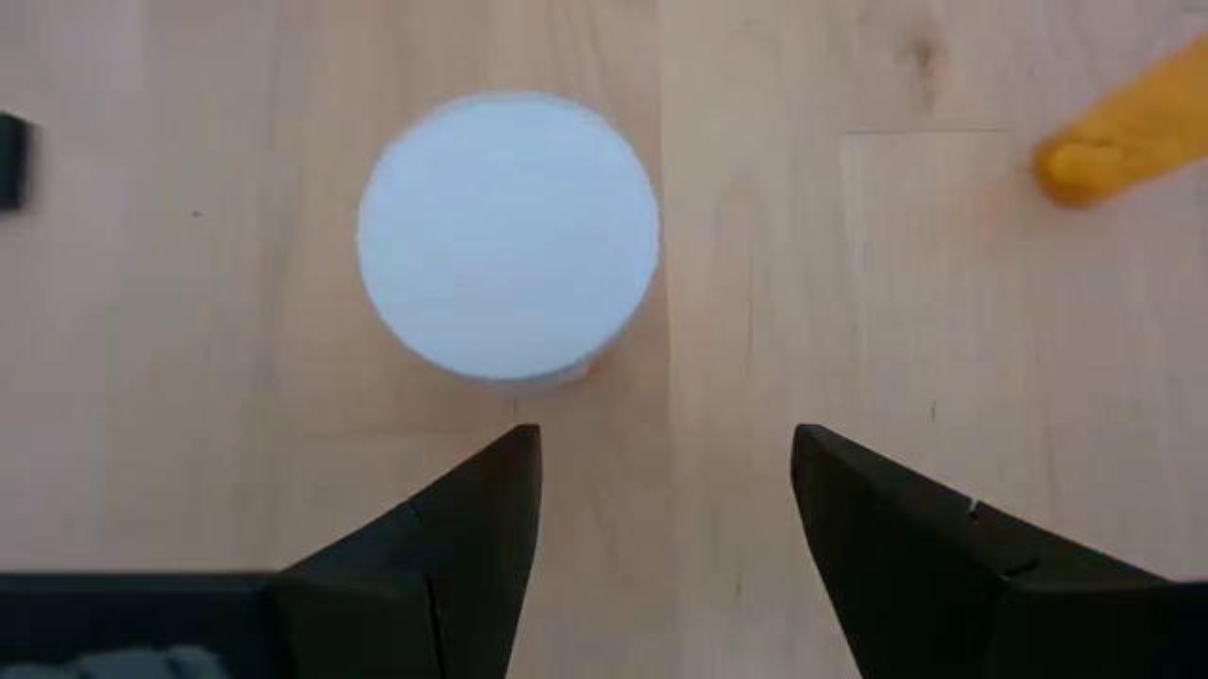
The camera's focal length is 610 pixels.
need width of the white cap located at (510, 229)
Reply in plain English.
About 0.045 m.
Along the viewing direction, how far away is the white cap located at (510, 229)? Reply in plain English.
The camera is 0.092 m from the white cap located at (510, 229).
